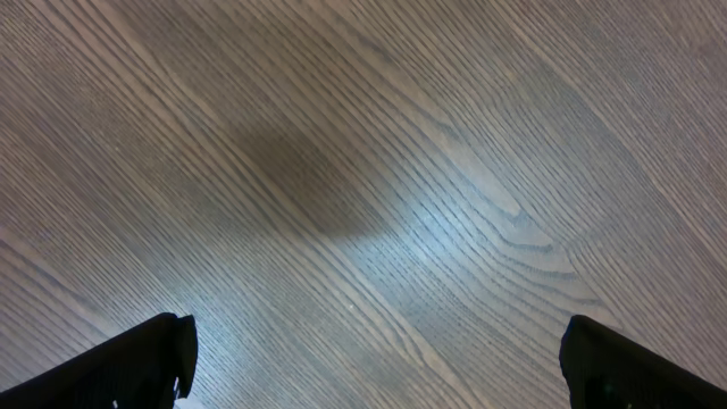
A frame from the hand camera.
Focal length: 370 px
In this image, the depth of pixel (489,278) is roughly 28.5 cm.
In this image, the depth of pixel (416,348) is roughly 28.8 cm.
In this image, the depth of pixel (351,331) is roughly 28.3 cm.
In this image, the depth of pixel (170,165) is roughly 26.2 cm.
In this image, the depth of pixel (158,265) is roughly 26.9 cm.
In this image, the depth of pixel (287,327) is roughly 28.0 cm.
